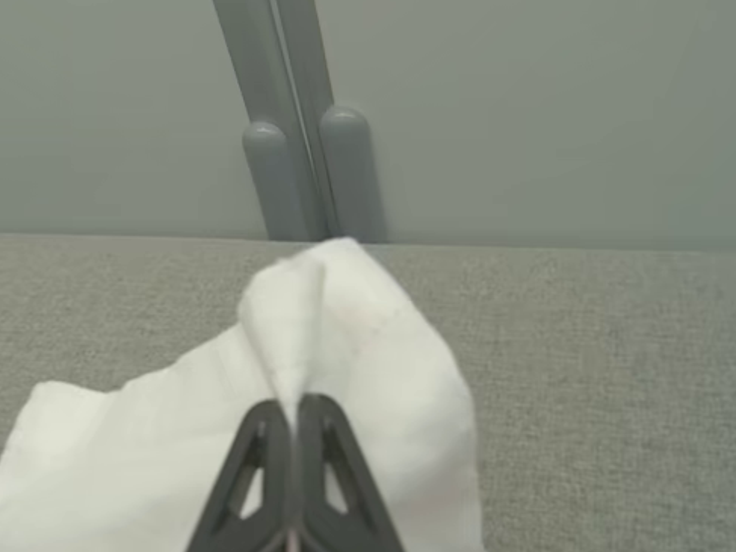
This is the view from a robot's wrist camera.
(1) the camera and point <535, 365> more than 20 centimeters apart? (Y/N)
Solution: Y.
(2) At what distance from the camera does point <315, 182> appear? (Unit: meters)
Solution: 0.652 meters.
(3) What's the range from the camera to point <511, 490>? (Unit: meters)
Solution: 0.218 meters.
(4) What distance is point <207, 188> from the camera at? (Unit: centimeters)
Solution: 65.8 centimeters.
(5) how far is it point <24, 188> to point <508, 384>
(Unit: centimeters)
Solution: 59.8 centimeters.
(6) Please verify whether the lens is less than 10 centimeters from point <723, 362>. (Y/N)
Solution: N.
